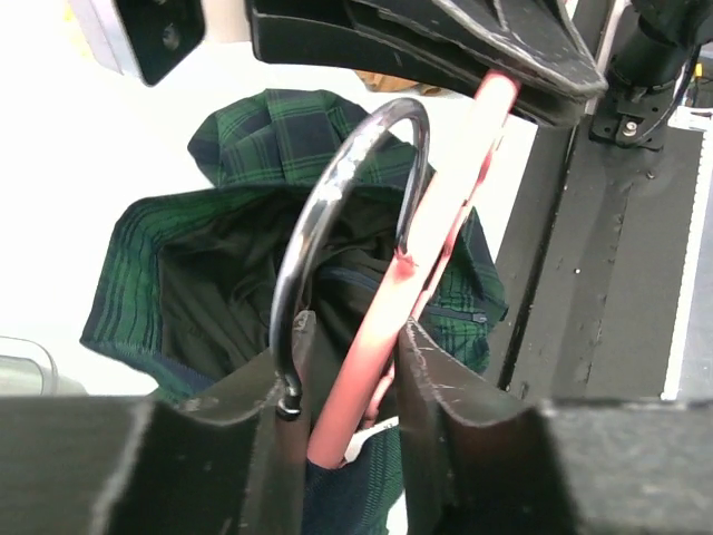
<question>Looking at this photo, is the point at (674, 183) or the metal hook located at (334, 191) farther from where the picture was taken?</question>
<answer>the point at (674, 183)</answer>
<question>Looking at this photo, is the point at (432, 433) or the point at (59, 222) farther from where the picture was taken?</question>
<answer>the point at (59, 222)</answer>
<question>Looking at this photo, is the point at (314, 212) or the point at (402, 176) farther from where the picture was taken?</question>
<answer>the point at (402, 176)</answer>
<question>Is the point at (296, 103) more distant from the camera than 80 centimeters? Yes or no?</question>
<answer>no</answer>
<question>What's the distance to the point at (5, 344) from the camera position?</question>
<answer>about 38 centimeters</answer>
